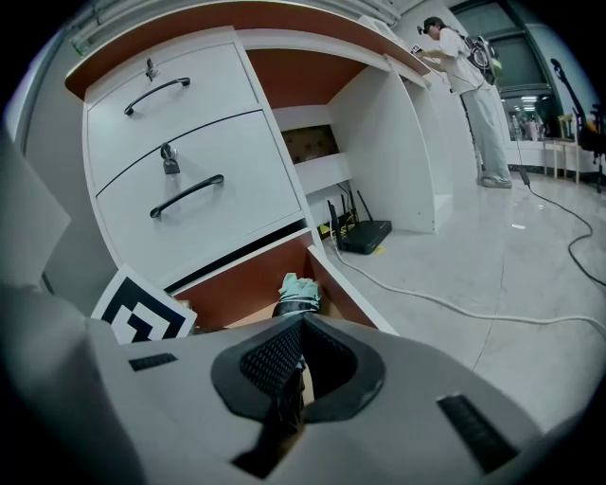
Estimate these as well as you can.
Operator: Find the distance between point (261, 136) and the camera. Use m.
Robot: Roughly 0.177m
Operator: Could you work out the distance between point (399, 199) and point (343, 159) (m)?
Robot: Roughly 0.350m
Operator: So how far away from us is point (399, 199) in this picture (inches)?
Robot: Roughly 20.7in
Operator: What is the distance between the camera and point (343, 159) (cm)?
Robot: Roughly 66.9cm
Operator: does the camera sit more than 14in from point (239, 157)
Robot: No
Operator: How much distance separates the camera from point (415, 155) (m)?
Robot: Roughly 0.382m
